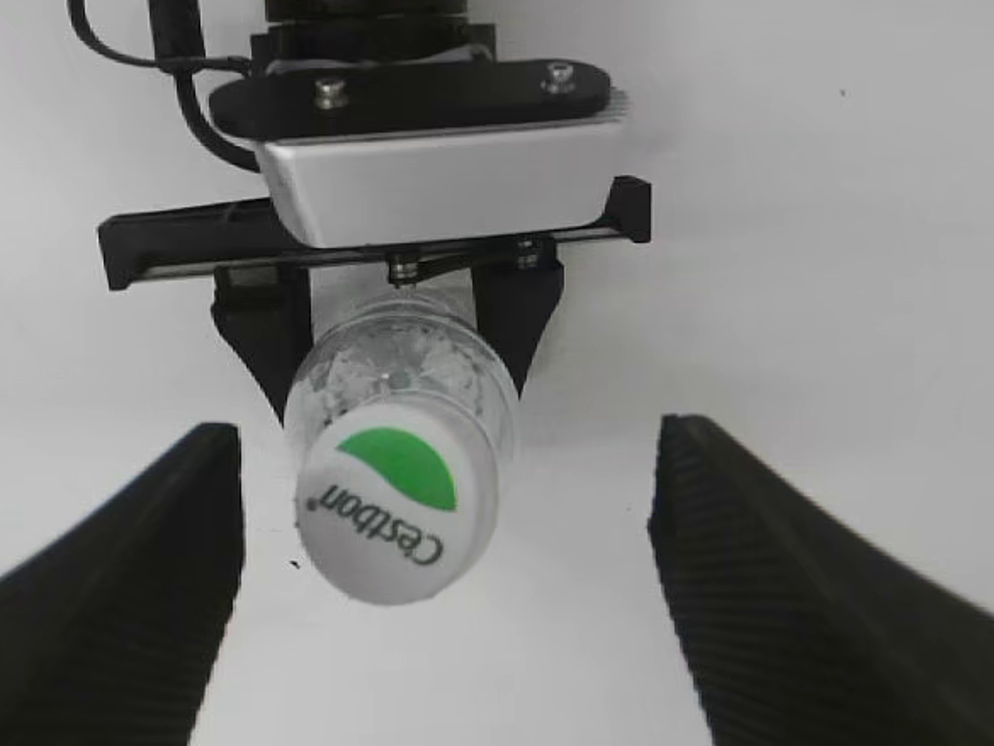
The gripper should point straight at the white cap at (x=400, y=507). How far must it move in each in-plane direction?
0.9 centimeters to the left, 1.3 centimeters down
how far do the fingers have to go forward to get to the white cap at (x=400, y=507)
approximately 1.2 centimeters
